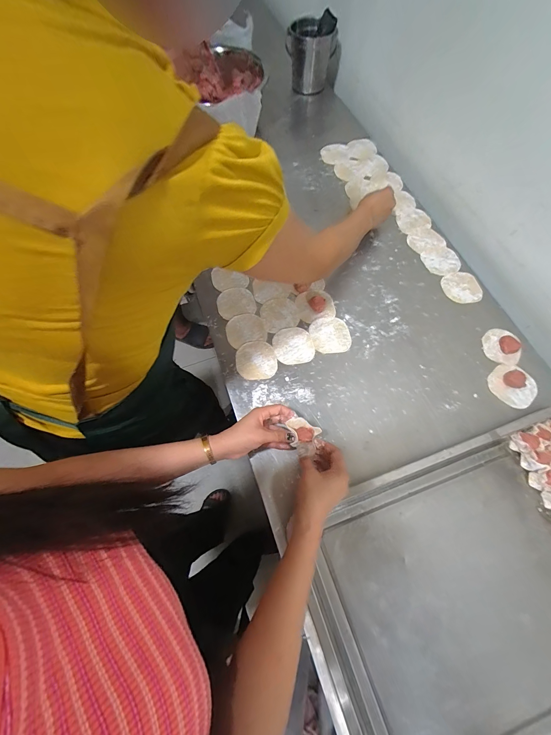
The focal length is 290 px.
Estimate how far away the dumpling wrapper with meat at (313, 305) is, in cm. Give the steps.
Edges: (297, 310), (332, 300)
Actual size: about 7.8 cm
Size in the image = sqrt((332 - 297)^2 + (310 - 300)^2) = 36 px
Depth = focal length * actual size / size in the image = 290 * 7.8 / 36 = 62.8 cm
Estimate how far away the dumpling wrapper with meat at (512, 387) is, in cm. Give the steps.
Edges: (493, 370), (533, 402)
Actual size: about 9.9 cm
Size in the image = sqrt((533 - 493)^2 + (402 - 370)^2) = 51 px
Depth = focal length * actual size / size in the image = 290 * 9.9 / 51 = 56.3 cm
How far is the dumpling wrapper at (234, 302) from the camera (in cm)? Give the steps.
Edges: (217, 308), (254, 298)
Actual size: about 8.4 cm
Size in the image = sqrt((254 - 217)^2 + (308 - 298)^2) = 38 px
Depth = focal length * actual size / size in the image = 290 * 8.4 / 38 = 64.1 cm
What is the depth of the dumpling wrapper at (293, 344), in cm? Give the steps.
Edges: (272, 346), (314, 346)
Actual size: about 8.7 cm
Size in the image = 314 - 272 = 42 px
Depth = focal length * actual size / size in the image = 290 * 8.7 / 42 = 60.1 cm
